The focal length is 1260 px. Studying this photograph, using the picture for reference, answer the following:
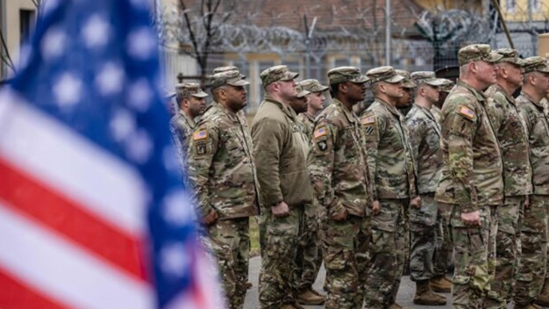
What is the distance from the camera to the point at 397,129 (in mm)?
9443

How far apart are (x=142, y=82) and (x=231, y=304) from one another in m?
6.24

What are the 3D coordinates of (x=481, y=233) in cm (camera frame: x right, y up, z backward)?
(127, -48, -771)

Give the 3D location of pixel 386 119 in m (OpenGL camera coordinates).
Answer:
(0.83, 0.26, -9.30)

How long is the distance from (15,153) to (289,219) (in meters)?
7.04

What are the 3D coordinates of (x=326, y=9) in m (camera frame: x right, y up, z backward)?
(1.68, 4.68, -40.48)

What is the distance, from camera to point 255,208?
8.10 m

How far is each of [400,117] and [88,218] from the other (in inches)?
302

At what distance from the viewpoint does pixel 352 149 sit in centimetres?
831

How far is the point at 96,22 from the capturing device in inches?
75.2

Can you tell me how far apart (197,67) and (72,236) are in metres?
22.7

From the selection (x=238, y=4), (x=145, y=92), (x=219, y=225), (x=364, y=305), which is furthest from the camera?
(x=238, y=4)

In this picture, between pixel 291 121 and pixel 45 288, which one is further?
pixel 291 121

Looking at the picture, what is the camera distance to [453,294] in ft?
25.6

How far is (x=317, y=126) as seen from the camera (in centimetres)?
830

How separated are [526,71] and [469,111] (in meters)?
2.19

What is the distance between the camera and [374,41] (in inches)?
931

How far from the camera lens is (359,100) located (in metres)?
8.70

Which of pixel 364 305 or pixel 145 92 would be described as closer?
pixel 145 92

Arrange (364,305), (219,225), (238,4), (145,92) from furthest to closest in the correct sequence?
(238,4)
(364,305)
(219,225)
(145,92)

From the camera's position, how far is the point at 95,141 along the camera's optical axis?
74.2 inches

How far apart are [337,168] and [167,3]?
22.3 metres

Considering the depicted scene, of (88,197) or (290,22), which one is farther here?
(290,22)
